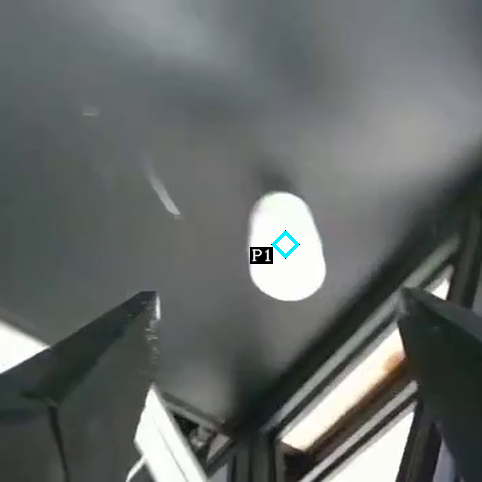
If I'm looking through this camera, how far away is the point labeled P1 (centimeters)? 21.0 centimeters
